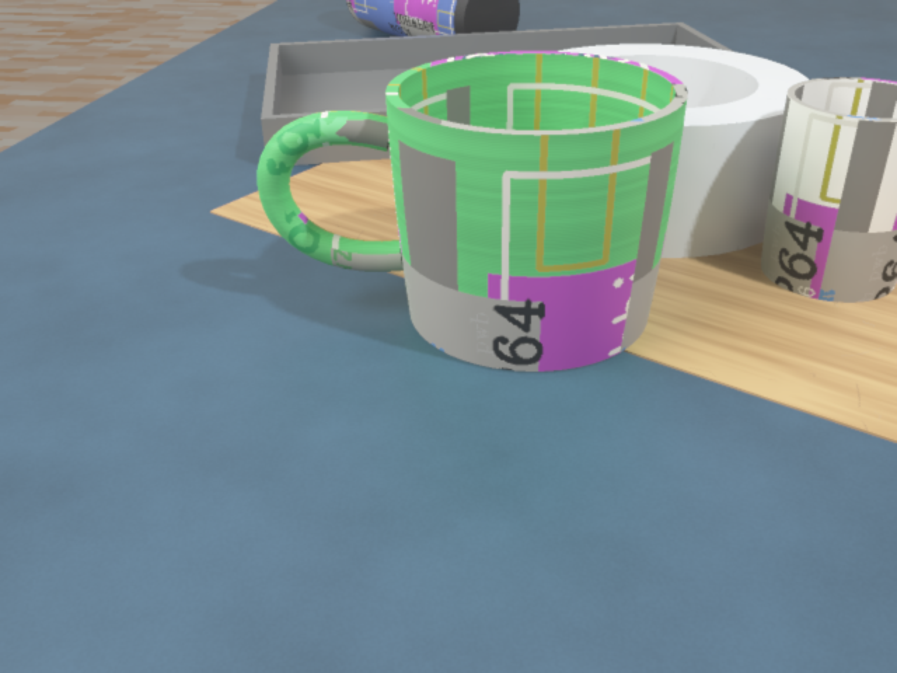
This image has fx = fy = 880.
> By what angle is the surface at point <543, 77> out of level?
~89°
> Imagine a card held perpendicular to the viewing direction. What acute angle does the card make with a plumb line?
~31°
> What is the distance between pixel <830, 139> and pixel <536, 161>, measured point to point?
~10.3 cm
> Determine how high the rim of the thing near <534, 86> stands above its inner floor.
~6.4 cm
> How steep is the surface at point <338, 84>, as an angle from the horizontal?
~0°
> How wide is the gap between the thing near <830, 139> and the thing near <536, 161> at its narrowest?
~4.1 cm
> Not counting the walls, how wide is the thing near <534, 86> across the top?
~7.7 cm
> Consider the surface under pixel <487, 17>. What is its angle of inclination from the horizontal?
~90°
